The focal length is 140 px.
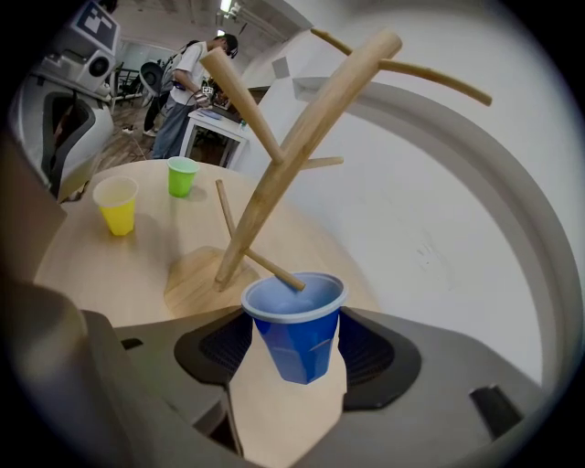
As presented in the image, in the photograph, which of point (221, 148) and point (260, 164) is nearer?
point (260, 164)

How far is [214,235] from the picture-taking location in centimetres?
27.3

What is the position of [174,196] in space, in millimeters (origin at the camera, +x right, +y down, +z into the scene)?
(-284, -95, 263)

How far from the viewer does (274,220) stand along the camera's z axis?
0.454 metres

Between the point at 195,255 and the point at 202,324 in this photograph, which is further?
the point at 195,255

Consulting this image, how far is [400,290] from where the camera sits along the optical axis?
47.4cm

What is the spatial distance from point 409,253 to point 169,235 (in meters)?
0.757

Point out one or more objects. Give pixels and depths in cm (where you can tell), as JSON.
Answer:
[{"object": "yellow cup", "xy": [118, 203]}, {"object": "low peg", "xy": [273, 270], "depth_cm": 12.5}, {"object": "blue cup", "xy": [295, 330], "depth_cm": 6.9}, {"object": "person", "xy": [187, 82]}]

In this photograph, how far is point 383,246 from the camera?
54.7 cm

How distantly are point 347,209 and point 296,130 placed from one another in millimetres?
677

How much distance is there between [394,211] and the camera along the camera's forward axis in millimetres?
521

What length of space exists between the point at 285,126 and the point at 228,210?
4.635 ft

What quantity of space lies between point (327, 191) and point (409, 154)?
465 mm

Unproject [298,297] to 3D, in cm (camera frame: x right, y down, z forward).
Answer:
(0.5, 5.5, 11.8)

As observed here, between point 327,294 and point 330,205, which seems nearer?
point 327,294

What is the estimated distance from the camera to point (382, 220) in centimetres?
55.7

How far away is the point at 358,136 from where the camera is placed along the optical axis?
64.2 centimetres

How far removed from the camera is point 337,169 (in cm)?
73.5
